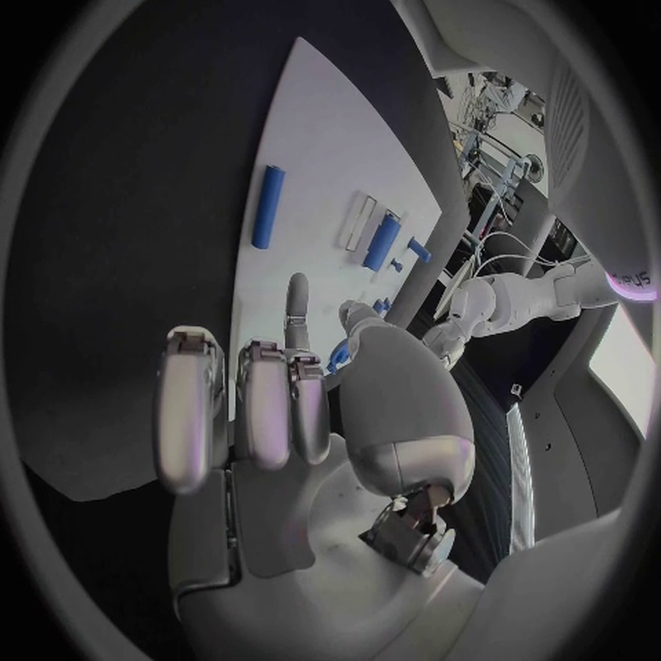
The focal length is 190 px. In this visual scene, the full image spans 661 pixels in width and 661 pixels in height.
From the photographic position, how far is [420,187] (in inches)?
9.14

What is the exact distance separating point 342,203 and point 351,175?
2.5 centimetres

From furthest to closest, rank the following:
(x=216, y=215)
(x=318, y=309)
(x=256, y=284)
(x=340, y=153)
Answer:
(x=318, y=309) > (x=256, y=284) > (x=340, y=153) > (x=216, y=215)

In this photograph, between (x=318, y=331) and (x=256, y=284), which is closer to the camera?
(x=256, y=284)

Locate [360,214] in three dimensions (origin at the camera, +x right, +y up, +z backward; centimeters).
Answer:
(3.7, 10.1, -18.5)

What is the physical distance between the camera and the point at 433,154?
0.206 m

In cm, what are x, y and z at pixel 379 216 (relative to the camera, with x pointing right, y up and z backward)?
(6.2, 10.6, -19.6)

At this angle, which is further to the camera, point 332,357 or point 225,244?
point 332,357

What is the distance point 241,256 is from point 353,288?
180mm

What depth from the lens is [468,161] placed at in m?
0.937

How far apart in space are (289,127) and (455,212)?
491 mm

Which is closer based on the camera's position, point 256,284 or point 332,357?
point 256,284

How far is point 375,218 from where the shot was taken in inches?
7.70

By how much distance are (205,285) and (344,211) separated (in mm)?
147

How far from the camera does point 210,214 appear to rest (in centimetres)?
10.7

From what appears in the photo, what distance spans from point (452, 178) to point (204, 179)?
16.66 inches

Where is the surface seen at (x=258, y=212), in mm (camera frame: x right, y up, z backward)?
(-52, 72, -126)

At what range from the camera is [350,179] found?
159 millimetres

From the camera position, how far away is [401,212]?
0.783 feet

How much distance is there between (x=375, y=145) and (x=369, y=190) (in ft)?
0.137

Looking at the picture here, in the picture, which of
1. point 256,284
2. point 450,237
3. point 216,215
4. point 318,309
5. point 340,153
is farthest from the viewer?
point 450,237

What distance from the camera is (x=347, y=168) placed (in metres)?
0.149

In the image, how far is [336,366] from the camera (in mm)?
416
